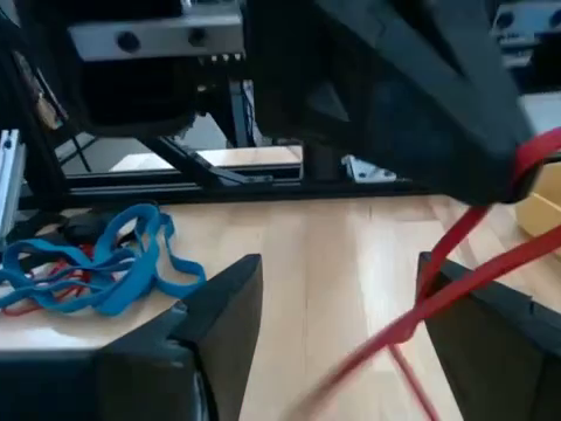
[INFO] viewer distance to the spot at (248, 391) (centimeters): 25.1
[INFO] depth reading for the spot at (449, 105) (centimeters): 7.0
[INFO] depth at the spot at (68, 74) (centimeters): 10.9
[INFO] the spot at (558, 34) distance from lens (centimeters): 13.0
[INFO] depth of the spot at (299, 184) (centimeters): 47.1
